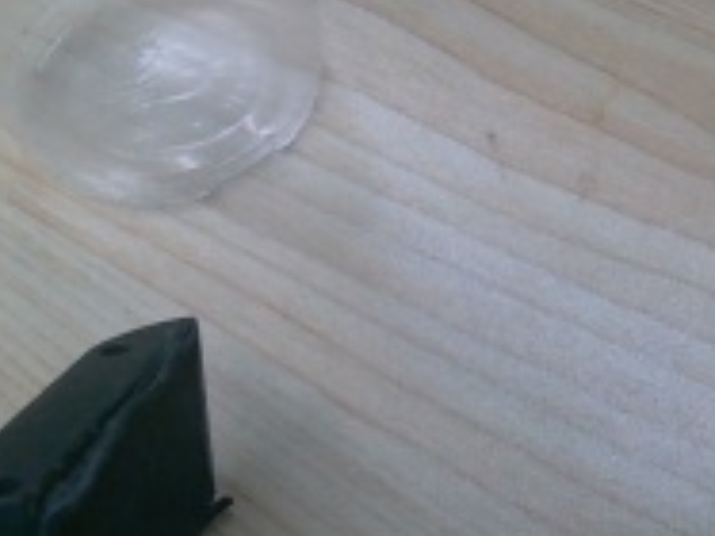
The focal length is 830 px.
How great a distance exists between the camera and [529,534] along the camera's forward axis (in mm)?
96

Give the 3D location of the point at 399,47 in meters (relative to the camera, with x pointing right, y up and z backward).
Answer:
(0.007, 0.036, -0.140)

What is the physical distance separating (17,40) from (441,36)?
0.233ft

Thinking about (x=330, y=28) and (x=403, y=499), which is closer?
(x=403, y=499)

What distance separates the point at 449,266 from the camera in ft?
0.38

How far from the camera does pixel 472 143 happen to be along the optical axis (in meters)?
0.13

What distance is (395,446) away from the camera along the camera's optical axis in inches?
4.10

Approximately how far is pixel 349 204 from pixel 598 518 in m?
0.06

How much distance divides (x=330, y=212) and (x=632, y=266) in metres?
0.04

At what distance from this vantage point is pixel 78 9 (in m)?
0.15

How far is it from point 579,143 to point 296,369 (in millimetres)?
55

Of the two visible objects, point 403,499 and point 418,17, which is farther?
point 418,17

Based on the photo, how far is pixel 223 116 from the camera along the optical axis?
13.2 cm

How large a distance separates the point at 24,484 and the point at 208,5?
4.16 inches

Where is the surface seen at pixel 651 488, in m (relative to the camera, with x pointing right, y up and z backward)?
(0.036, -0.027, -0.097)

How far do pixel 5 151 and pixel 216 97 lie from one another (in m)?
0.03

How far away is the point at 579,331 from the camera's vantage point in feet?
0.36

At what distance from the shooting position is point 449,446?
103mm

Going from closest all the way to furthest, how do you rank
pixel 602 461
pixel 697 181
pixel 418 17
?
pixel 602 461
pixel 697 181
pixel 418 17

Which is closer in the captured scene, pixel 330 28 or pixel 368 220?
pixel 368 220

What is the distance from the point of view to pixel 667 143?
0.408 feet

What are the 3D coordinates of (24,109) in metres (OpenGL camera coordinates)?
(-0.052, 0.025, -0.139)

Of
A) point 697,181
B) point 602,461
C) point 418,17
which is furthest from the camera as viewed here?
point 418,17
